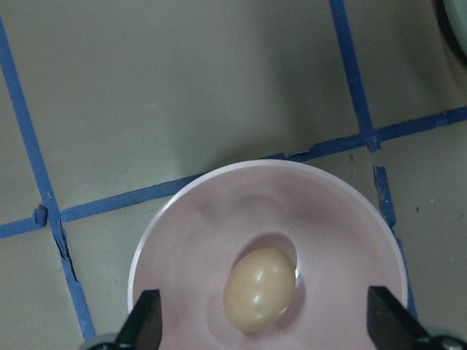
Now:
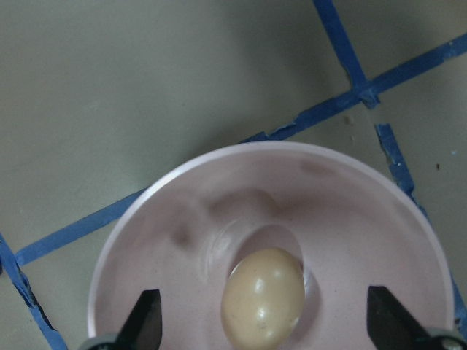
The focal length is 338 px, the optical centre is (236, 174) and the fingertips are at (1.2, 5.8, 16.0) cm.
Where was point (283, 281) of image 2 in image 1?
[279, 276]
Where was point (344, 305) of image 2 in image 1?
[323, 305]
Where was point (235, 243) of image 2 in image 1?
[243, 239]
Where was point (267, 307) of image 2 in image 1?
[264, 294]
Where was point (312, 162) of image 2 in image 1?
[319, 184]
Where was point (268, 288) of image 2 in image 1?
[267, 279]
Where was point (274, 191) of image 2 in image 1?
[283, 202]
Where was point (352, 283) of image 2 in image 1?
[332, 288]
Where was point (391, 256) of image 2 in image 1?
[367, 270]
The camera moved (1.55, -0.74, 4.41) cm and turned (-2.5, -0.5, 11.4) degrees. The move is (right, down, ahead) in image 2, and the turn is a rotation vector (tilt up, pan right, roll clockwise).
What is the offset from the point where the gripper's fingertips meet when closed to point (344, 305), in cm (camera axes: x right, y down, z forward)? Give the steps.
Match in image 1: (323, 305)
Lens distortion: small
Without the rotation = (323, 305) rotated by (2.5, 0.5, -11.4) degrees = (347, 269)
Parallax in y = 269 - 305 = -36 px
Pixels from centre = 269 - 174 = 95 px
Depth = (focal length * move down - pixels from centre * move ahead) / parallax = (338 * (-0.74) - 95 * 4.41) / (-36) = (-250.12 - 418.95) / (-36) = -669.07 / (-36) = 18.6 cm
Right of the camera = (x - centre x) * depth / focal length = (344 - 236) * 18.6 / 338 = 5.9 cm
Down from the camera = (y - centre y) * depth / focal length = (305 - 174) * 18.6 / 338 = 7.2 cm
Offset = (right, down, depth) - fingertips = (5.9, 7.2, 18.6) - (1.2, 5.8, 16.0) = (4.7, 1.4, 2.6) cm
Would the fingertips close on that exact spot? no
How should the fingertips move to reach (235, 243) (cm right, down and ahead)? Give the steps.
Match in image 1: (243, 239)
Lens distortion: small
Without the rotation = (243, 239) rotated by (2.5, 0.5, -11.4) degrees = (257, 221)
Parallax in x = 257 - 235 = 22 px
Pixels from centre = 257 - 236 = 21 px
Depth = (focal length * move right - pixels from centre * move ahead) / parallax = (338 * 1.55 - 21 * 4.41) / 22 = (523.9 - 92.61) / 22 = 431.29 / 22 = 19.6 cm
Right of the camera = (x - centre x) * depth / focal length = (235 - 236) * 19.6 / 338 = -0.1 cm
Down from the camera = (y - centre y) * depth / focal length = (243 - 174) * 19.6 / 338 = 4.0 cm
Offset = (right, down, depth) - fingertips = (-0.1, 4.0, 19.6) - (1.2, 5.8, 16.0) = (-1.3, -1.8, 3.6) cm
Would the fingertips close on that exact spot? no
